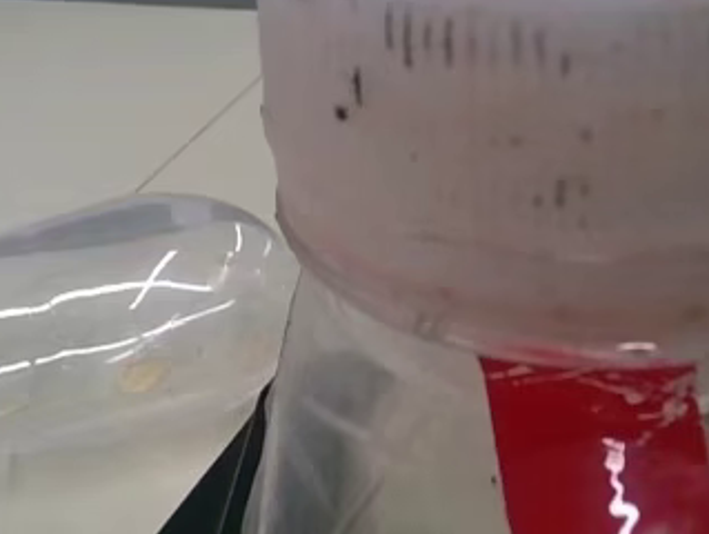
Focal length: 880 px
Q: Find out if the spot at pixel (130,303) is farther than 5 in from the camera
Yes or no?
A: Yes.
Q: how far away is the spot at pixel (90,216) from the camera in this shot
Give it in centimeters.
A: Roughly 25.7 cm from the viewpoint.
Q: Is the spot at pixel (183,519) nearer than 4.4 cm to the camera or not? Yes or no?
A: No.
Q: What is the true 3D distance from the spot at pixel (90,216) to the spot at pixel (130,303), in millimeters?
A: My estimate is 31 mm.
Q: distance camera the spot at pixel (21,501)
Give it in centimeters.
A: That's 25.6 cm.
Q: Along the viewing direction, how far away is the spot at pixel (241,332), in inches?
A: The depth is 9.9 in.
